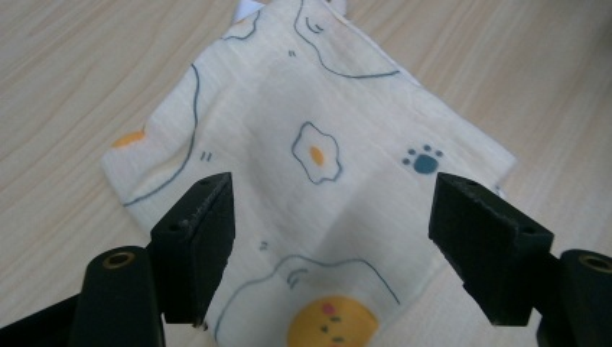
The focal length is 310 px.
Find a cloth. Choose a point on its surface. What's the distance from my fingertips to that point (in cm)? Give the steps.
Where the fingertips would meet: at (332, 194), depth ≈ 11.4 cm
Cloth: at (293, 110), depth ≈ 15.9 cm
Ahead = object depth − fingertip depth = 15.9 − 11.4 = 4.5 cm
Right of the fingertips ≈ -1.6 cm
Down from the fingertips ≈ -3.9 cm
Total distance = √(ahead² + right² + down²) = √(4.5² + (-1.6)² + (-3.9)²) = 6.2 cm
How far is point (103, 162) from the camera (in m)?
0.160
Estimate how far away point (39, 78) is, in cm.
17.6
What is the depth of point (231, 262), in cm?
14.1
